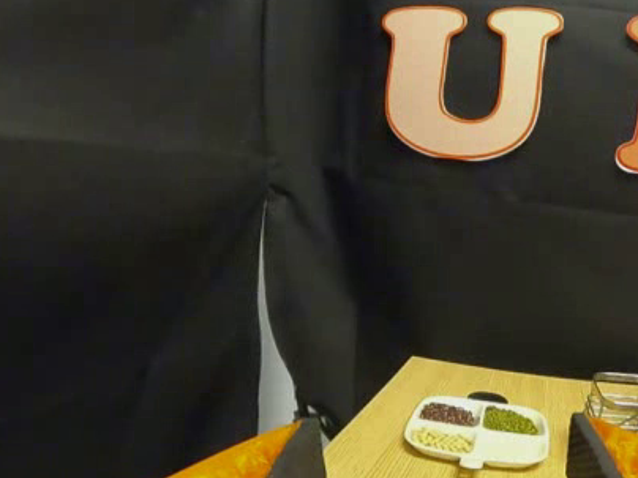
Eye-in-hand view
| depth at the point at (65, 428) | 601 millimeters. |
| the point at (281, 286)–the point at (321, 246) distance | 123 millimeters. |
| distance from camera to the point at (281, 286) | 1008 millimeters. |
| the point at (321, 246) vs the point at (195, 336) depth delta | 133 millimeters. |
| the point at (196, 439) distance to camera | 872 millimeters. |
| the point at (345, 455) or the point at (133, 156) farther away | The point at (133, 156). |
